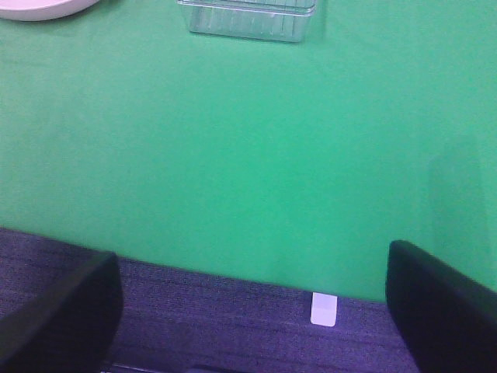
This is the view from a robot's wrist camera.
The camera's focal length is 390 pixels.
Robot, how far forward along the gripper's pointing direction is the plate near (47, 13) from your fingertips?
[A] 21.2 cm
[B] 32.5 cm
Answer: B
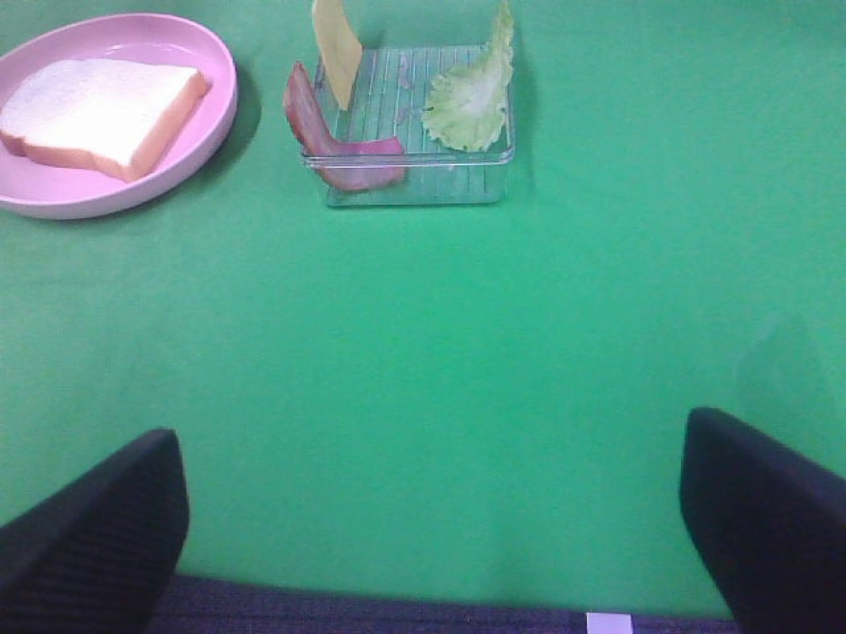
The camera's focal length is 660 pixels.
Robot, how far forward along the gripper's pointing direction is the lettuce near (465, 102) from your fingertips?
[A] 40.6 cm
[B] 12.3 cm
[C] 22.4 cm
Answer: A
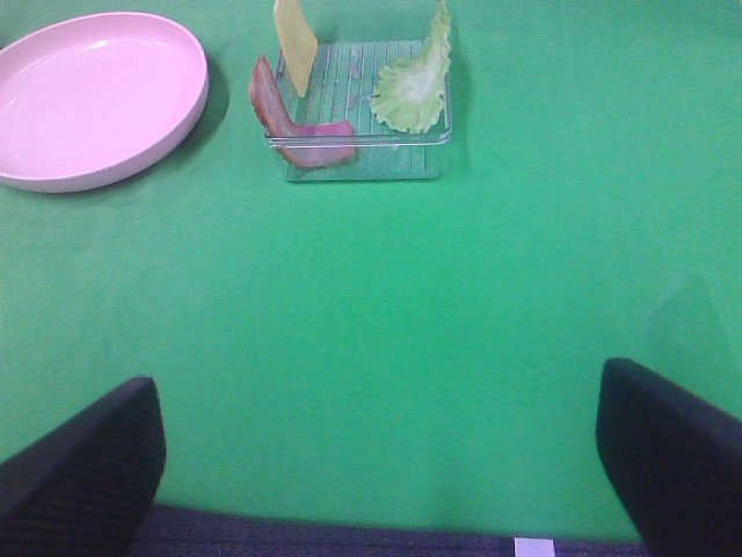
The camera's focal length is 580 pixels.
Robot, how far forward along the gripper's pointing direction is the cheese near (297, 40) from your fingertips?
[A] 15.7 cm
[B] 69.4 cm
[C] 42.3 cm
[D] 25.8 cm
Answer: C
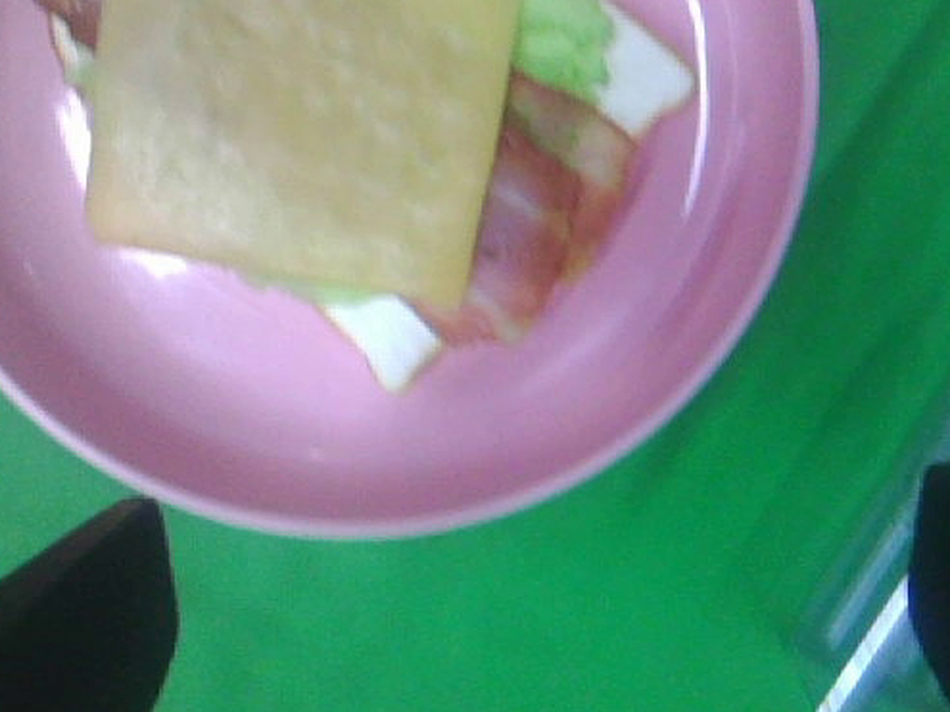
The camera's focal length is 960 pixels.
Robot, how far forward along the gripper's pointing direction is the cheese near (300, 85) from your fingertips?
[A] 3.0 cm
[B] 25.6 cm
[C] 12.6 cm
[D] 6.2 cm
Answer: C
